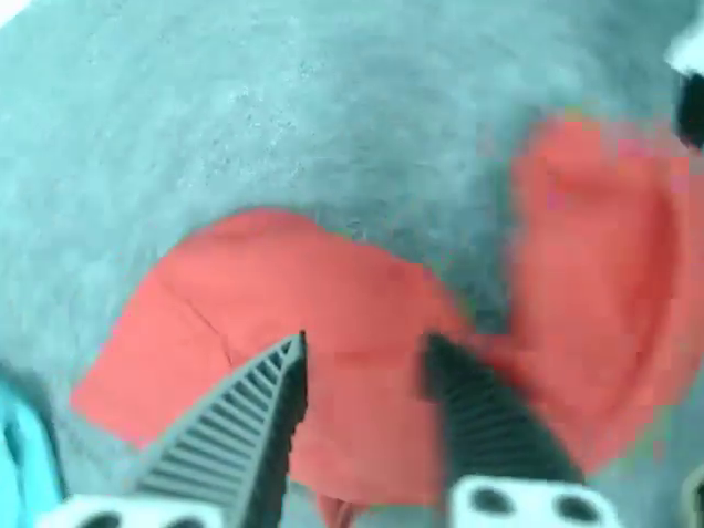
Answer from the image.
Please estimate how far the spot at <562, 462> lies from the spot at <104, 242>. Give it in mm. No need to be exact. 256
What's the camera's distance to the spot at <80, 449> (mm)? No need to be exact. 277
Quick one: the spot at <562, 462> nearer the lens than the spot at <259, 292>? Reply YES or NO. YES
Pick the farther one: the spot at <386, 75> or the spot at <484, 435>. spot at <386, 75>
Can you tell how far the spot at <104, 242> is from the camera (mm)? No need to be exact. 272
